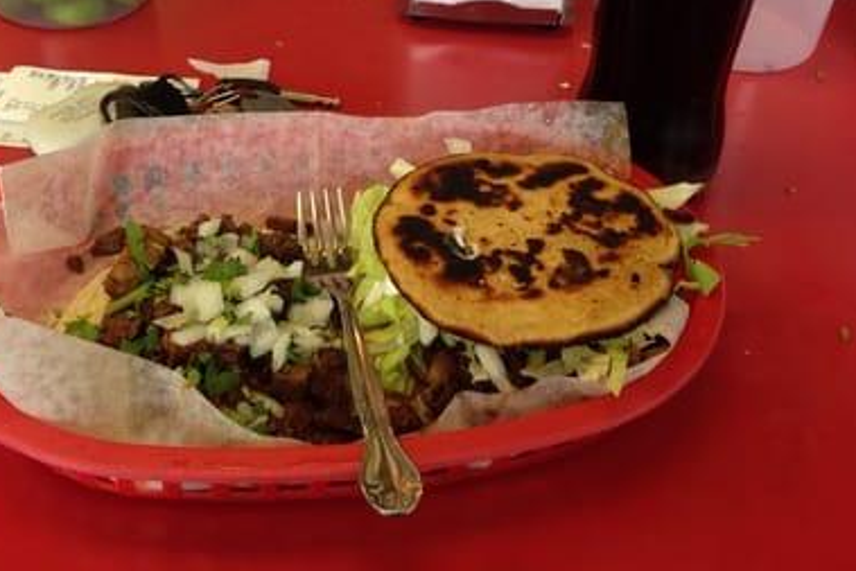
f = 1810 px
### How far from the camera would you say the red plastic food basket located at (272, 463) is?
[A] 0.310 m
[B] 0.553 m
B

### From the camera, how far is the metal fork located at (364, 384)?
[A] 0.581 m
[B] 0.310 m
A

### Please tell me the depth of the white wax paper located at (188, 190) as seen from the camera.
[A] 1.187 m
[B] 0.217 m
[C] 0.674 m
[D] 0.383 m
C

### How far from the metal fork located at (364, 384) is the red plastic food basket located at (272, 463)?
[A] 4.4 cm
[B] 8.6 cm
A

